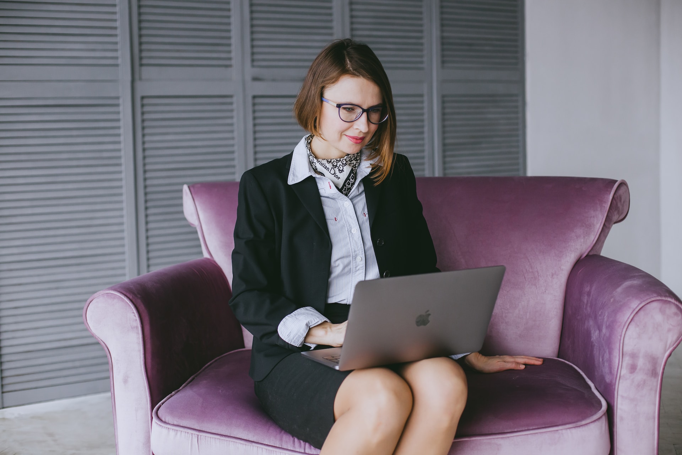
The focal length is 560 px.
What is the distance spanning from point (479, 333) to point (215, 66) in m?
1.81

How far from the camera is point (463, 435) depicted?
1.09 metres

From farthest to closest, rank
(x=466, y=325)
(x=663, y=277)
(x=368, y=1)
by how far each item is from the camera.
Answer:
(x=663, y=277)
(x=368, y=1)
(x=466, y=325)

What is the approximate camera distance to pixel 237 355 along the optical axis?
1.56 m

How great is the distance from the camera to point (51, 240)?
2.26m

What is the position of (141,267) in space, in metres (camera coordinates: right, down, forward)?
(-0.84, 0.17, 2.38)

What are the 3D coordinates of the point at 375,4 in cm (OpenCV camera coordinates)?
(16, -106, 266)

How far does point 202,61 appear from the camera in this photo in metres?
2.42

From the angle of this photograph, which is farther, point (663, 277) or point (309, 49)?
point (663, 277)

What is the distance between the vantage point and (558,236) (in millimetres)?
1594

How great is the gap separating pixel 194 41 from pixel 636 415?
2112 mm

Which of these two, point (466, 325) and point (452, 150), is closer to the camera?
point (466, 325)

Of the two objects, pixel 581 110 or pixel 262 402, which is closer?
pixel 262 402

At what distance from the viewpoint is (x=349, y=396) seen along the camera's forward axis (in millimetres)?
1009

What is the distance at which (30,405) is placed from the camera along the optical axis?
2.25 metres

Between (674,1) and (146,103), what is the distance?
9.18 ft

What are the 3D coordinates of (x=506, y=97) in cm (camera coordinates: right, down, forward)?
(86, -68, 292)

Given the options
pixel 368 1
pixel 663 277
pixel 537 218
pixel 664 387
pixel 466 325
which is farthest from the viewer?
pixel 663 277

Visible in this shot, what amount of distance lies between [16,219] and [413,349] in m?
1.86

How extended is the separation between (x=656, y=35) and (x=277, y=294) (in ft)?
9.55

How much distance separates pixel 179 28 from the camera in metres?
2.38

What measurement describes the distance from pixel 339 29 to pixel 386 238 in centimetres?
160

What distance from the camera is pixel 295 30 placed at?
2543mm
